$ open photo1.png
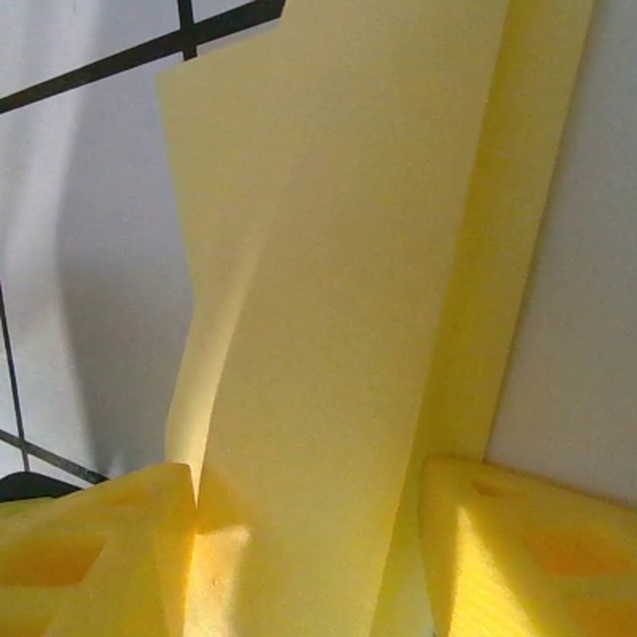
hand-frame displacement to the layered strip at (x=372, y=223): Right: 9 mm, then up: 40 mm, then forward: 9 mm.
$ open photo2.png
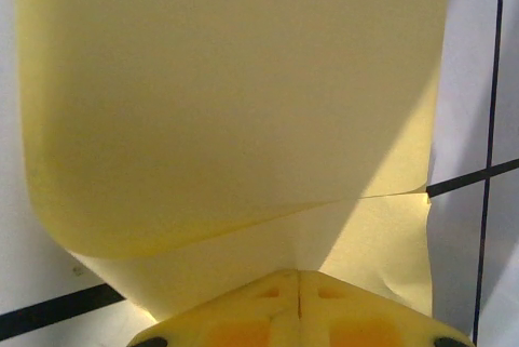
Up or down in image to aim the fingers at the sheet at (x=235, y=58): Up.
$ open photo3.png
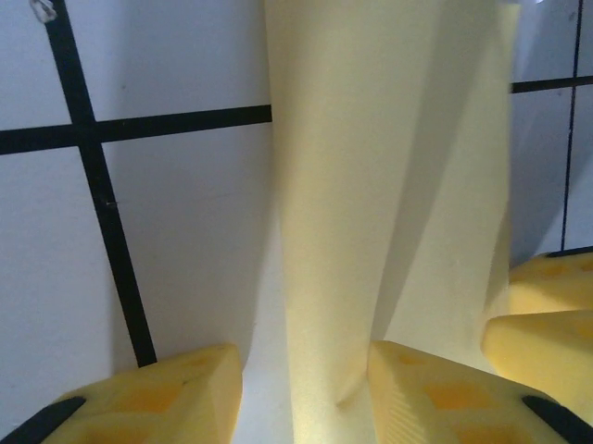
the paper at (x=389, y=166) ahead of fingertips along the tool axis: 36 mm.
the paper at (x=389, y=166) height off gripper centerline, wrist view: Up: 39 mm.
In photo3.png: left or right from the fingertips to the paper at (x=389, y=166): Right.
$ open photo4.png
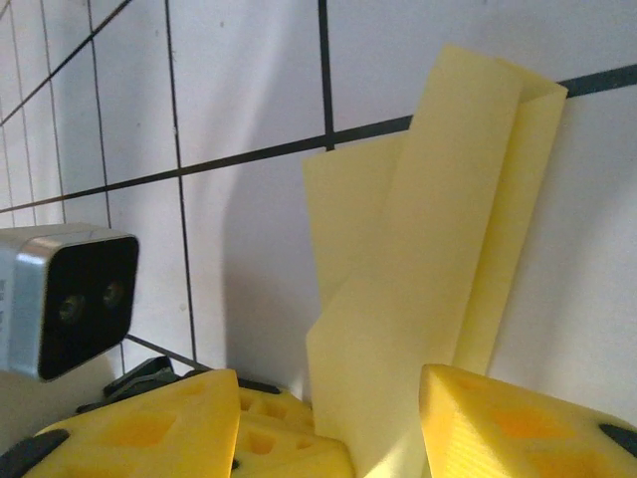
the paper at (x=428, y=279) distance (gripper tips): 38 mm.
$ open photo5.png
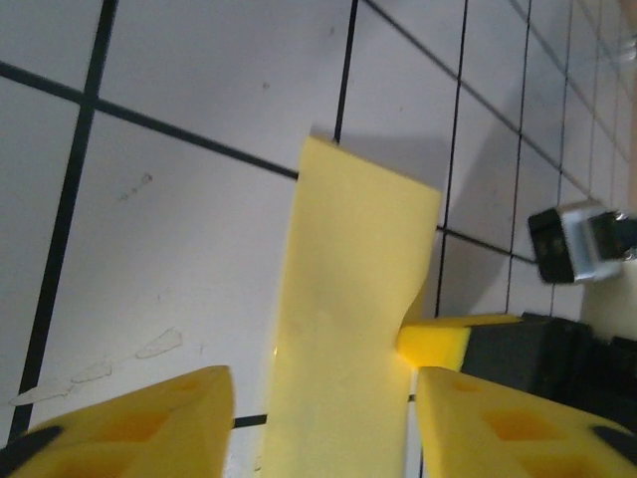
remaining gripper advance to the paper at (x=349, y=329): 81 mm.
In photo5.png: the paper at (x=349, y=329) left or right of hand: Right.
